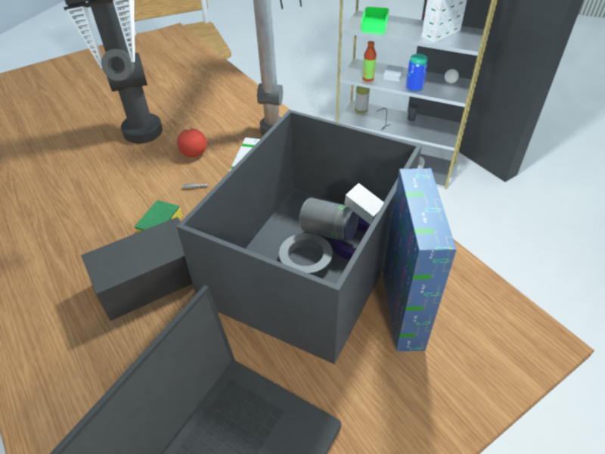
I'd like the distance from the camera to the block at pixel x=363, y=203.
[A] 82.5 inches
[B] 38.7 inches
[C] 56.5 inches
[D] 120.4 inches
[B] 38.7 inches
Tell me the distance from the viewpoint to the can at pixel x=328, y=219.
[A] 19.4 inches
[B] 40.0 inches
[B] 40.0 inches
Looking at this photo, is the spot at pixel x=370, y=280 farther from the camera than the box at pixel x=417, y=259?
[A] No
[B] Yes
[B] Yes
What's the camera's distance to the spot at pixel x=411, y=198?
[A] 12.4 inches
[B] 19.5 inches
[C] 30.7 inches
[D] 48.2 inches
[C] 30.7 inches
